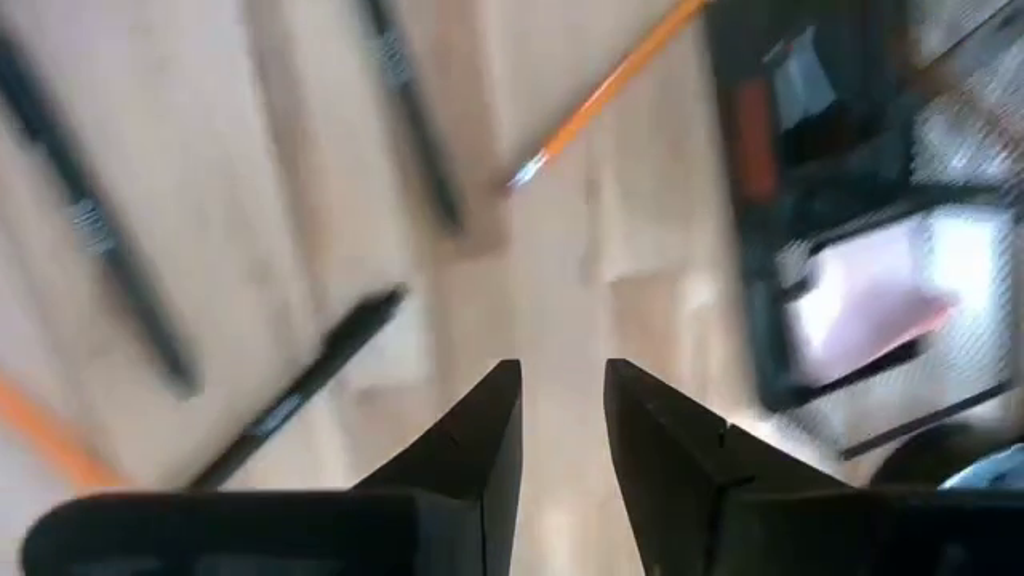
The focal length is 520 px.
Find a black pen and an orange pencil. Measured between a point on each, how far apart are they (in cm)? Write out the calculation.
Black pen: pixel (372, 314), depth: about 21.1 cm
Orange pencil: pixel (52, 440), depth: about 19.8 cm
Difference across the image: about 12.9 cm
Depth difference = 21.1 - 19.8 = 1.3 cm
Total distance = sqrt(difference across the image^2 + depth difference^2) = sqrt(12.9^2 + 1.3^2) = 13.0 cm
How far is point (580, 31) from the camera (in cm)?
20.7
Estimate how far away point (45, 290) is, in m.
0.18
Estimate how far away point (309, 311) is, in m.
0.21
